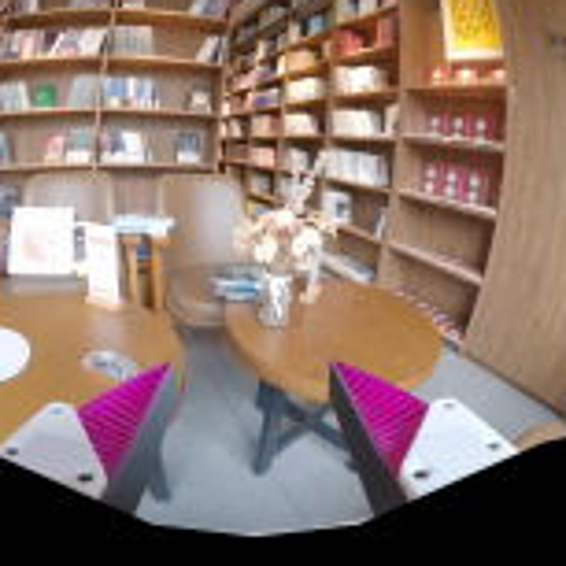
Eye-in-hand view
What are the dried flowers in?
A clear vase.

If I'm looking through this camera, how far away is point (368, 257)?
8.9 ft

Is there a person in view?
No, nobody is visible.

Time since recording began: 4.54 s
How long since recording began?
4.54 s

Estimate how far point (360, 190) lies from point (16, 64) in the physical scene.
9.7 ft

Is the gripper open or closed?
The gripper is open.

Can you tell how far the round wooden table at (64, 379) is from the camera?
1.6 ft

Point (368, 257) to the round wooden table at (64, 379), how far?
8.3 ft

